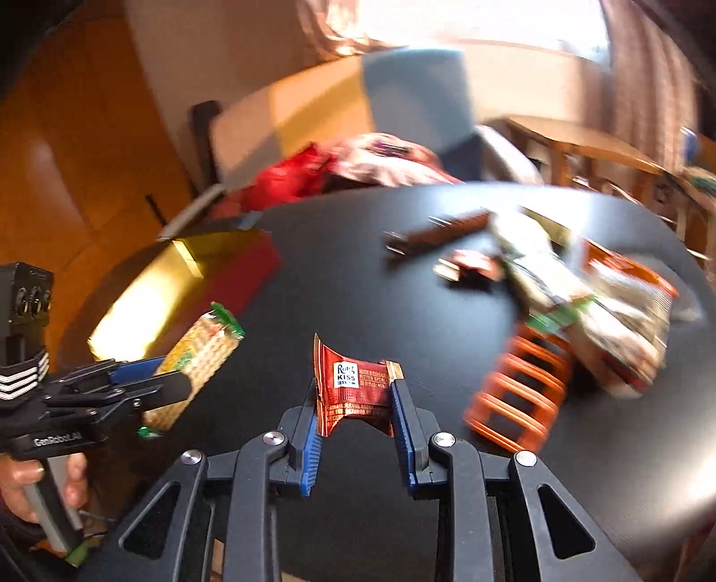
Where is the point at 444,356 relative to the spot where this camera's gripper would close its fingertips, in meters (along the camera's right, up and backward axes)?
(0.072, 0.001, -0.090)

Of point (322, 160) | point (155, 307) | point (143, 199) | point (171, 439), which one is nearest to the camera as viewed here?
point (171, 439)

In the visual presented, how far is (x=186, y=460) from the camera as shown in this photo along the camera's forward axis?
0.203ft

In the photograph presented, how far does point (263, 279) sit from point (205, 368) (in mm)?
190

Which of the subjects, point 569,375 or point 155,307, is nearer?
point 569,375

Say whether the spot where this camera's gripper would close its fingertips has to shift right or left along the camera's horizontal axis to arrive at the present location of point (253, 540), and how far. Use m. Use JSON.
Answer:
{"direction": "left", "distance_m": 0.023}

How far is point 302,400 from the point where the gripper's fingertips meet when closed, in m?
0.11

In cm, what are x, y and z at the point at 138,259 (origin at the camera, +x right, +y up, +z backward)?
(-74.4, 18.4, -70.6)

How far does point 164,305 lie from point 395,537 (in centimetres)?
52.2

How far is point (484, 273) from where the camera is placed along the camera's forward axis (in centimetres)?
25.3

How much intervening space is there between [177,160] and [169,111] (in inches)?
13.73

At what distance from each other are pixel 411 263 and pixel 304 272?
0.446 feet

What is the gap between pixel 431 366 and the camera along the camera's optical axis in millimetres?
216

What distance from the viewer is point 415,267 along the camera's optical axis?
0.30 metres

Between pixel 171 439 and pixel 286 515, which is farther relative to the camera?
pixel 171 439

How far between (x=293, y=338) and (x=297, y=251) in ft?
0.55

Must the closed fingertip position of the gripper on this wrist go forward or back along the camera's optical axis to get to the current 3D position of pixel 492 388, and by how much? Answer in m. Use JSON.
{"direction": "forward", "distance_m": 0.051}

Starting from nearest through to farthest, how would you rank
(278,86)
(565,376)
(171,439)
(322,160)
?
(565,376) < (171,439) < (322,160) < (278,86)

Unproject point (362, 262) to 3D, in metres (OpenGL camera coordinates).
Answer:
(0.007, 0.062, -0.333)

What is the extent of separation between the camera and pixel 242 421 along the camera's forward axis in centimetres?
21.7

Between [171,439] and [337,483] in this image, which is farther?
[171,439]

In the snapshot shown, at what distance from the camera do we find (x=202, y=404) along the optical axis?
9.36 inches

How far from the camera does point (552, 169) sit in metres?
0.60

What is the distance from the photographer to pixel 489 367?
20.1 centimetres

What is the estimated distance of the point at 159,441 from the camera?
215mm

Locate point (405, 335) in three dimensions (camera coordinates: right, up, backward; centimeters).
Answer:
(4.4, -1.9, -24.4)

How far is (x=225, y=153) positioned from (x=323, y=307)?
3.846 ft
